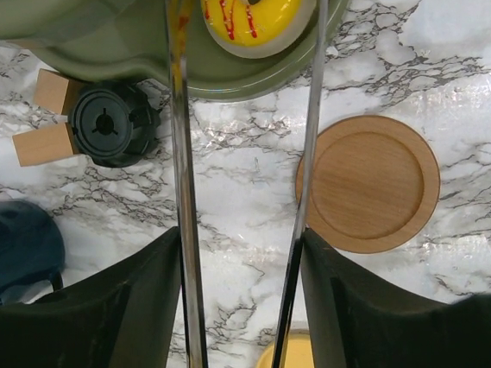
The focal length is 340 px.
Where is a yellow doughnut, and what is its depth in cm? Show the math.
Location: (253, 8)
Endpoints: (205, 20), (307, 20)
Apparent span = 307 − 205 = 102 px
Real span ≈ 5.9 cm
Distance from the camera = focal length × real span / apparent span = 340 × 5.9 / 102 = 19.7 cm
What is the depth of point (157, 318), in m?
0.107
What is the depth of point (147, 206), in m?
0.259
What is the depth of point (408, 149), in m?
0.208
